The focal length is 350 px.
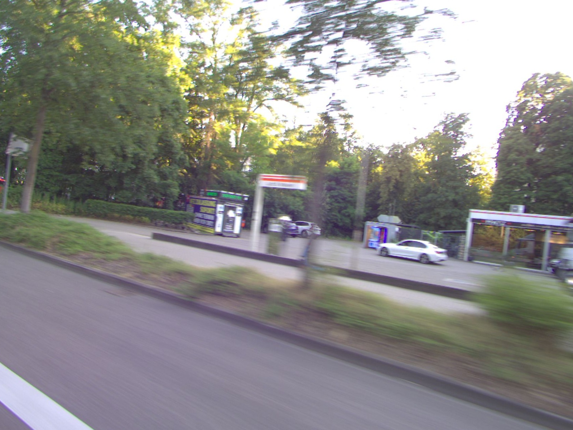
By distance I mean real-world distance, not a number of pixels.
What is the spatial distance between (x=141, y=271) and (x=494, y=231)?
93.2 feet

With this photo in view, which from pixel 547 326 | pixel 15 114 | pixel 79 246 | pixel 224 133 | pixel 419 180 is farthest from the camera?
pixel 419 180

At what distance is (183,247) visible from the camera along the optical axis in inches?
511

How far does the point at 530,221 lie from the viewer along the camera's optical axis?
27.0 m

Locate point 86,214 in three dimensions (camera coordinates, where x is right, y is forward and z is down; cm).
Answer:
(-1490, 2610, -6)

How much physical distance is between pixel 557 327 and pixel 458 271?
722 inches

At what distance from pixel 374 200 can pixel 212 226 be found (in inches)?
1289

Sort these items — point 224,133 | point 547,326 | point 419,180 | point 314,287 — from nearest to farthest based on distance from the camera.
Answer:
point 547,326, point 314,287, point 224,133, point 419,180

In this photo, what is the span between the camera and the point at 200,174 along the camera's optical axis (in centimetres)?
3858

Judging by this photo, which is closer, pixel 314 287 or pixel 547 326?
pixel 547 326

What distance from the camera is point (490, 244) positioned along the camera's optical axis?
92.2ft

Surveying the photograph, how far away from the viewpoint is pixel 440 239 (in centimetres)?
3987

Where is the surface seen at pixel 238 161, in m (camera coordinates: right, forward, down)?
(-5.07, 37.40, -5.38)

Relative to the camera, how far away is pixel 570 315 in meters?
4.36

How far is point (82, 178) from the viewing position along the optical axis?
26.6 meters

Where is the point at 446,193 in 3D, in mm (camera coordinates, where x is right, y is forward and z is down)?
(18725, 41804, -2412)

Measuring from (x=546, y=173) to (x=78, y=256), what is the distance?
44092 millimetres

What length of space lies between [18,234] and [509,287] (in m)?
11.8

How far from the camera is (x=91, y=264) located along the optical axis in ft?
25.7

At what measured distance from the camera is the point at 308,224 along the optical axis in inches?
232

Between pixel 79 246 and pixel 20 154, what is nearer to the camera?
pixel 79 246

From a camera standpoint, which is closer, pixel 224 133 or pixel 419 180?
pixel 224 133

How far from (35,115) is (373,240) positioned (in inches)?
1030
